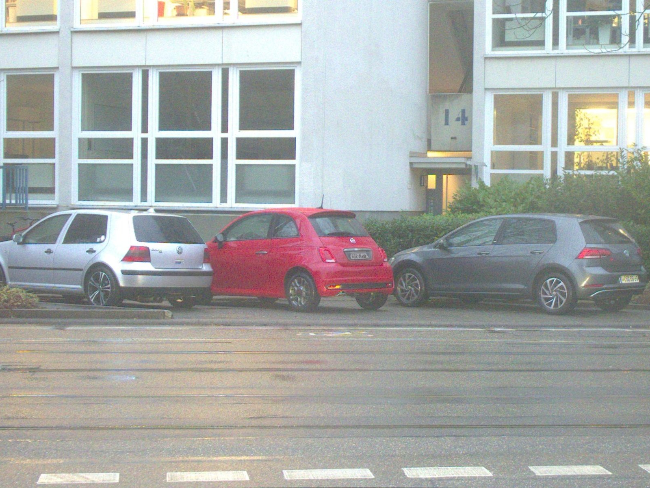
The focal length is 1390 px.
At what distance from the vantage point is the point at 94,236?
779 inches

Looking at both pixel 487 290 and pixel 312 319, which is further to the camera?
pixel 487 290

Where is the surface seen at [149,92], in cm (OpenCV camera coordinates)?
(-365, -314, 2903)

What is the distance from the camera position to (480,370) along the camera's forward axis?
1324 centimetres

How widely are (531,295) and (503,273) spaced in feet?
1.80

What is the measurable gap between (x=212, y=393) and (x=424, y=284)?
10304mm

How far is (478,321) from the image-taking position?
1904cm

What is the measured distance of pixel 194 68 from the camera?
28.6 metres

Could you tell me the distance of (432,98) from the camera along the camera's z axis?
34200mm

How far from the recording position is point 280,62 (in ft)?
91.5

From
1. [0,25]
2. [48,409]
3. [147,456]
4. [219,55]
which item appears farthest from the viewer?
[0,25]

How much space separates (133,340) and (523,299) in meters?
6.77

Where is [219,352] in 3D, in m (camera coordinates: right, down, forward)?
(-1.07, 1.10, 14.14)

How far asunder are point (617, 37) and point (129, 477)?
26.6m

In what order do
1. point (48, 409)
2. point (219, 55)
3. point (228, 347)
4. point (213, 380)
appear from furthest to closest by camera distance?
1. point (219, 55)
2. point (228, 347)
3. point (213, 380)
4. point (48, 409)

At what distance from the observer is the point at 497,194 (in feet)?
102

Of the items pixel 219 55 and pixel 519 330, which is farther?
pixel 219 55

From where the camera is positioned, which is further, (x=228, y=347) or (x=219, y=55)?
(x=219, y=55)

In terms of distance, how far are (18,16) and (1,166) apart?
326 cm

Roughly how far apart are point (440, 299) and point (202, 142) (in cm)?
1455

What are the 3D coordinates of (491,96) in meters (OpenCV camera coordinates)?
(4.01, -3.52, 33.51)

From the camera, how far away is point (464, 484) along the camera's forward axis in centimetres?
799

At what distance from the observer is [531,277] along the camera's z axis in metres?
20.1
